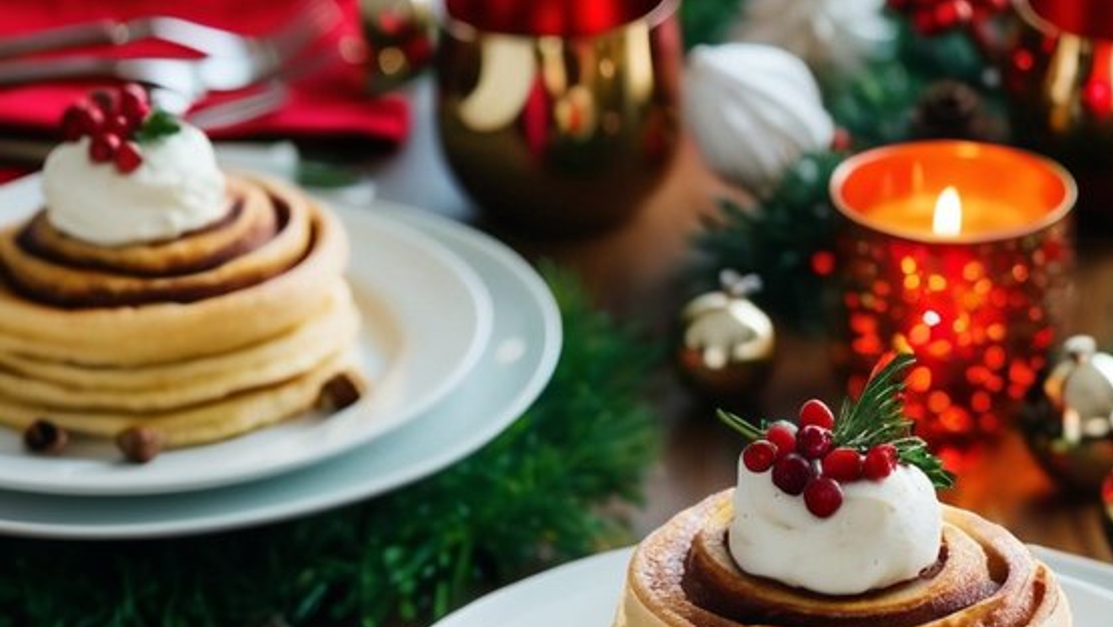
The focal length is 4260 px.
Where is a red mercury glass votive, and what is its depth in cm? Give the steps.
Pixel: (953, 276)
Endpoints: (943, 141), (963, 445)
Span in pixels = √((963 - 943)² + (445 - 141)²) = 305 px
Physical span ≈ 10.1 cm
Distance from the camera = focal length × physical span / span in pixels = 4260 × 10.1 / 305 = 141.1 cm
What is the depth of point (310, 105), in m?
1.710
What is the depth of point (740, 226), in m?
1.553
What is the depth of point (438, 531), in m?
1.351
